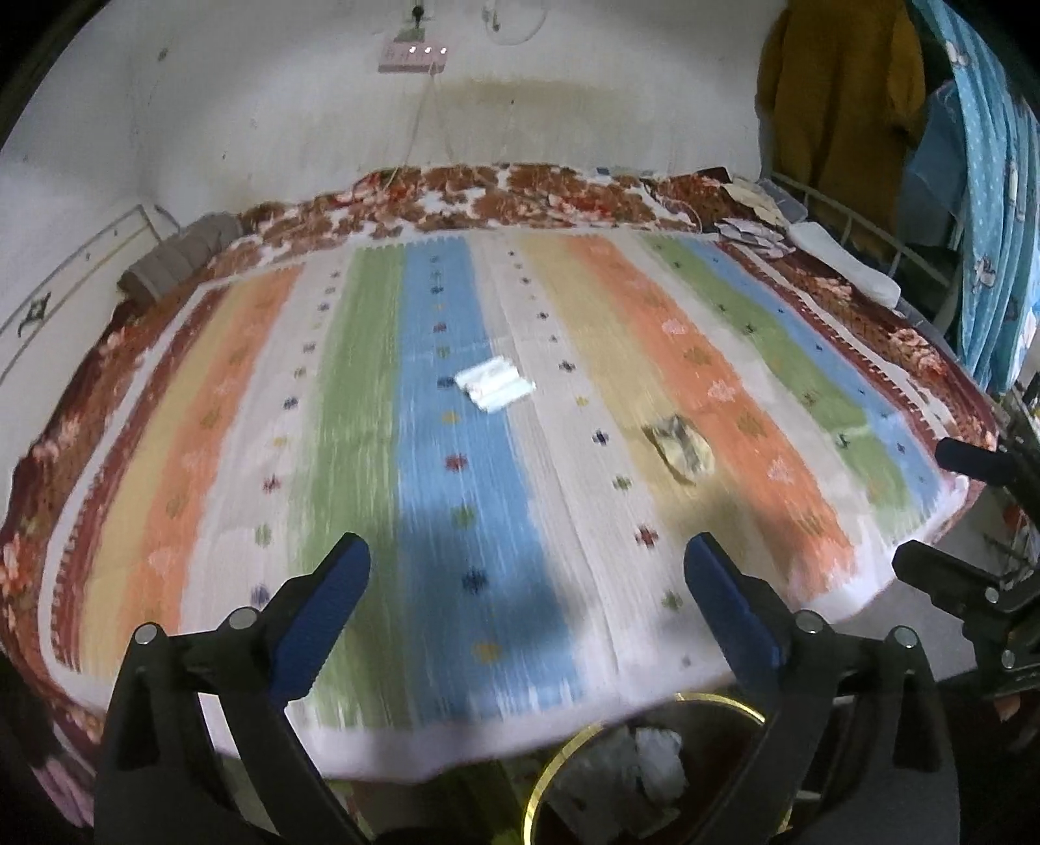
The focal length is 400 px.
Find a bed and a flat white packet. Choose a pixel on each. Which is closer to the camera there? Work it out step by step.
Bed: at (195, 455), depth ≈ 35.3 cm
Flat white packet: at (496, 384), depth ≈ 43.4 cm
Compare the depths: 35.3 < 43.4
Answer: bed
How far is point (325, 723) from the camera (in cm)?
20.6
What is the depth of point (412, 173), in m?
0.943
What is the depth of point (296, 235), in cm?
79.2
